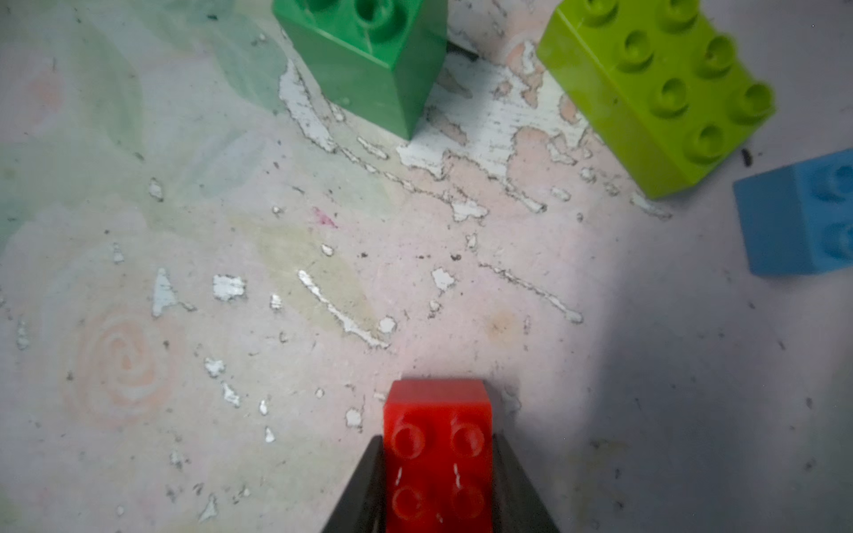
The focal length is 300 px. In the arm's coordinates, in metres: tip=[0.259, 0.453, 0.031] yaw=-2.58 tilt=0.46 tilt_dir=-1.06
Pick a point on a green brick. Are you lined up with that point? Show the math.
Green brick: at (650, 73)
Going straight down, the gripper lands at: (432, 446)
Error right in the image: about 0.061 m
Error up in the image: about 0.104 m
Image right, in the arm's axes = (cos(yaw), sin(yaw)) = (cos(-2.58), sin(-2.58)) = (-0.846, -0.533)
Image up, in the arm's axes = (-sin(yaw), cos(yaw)) = (0.533, -0.846)
Move = error right * image right + error up * image up = 0.061 * (-0.846, -0.533) + 0.104 * (0.533, -0.846) = (0.004, -0.120) m
Target = tip + move = (0.259, 0.453) + (0.004, -0.120) = (0.263, 0.333) m
Length of the move = sqrt(0.004^2 + (-0.120)^2) = 0.120 m
Lined up (within 0.02 m)? 0.120 >= 0.02, so no
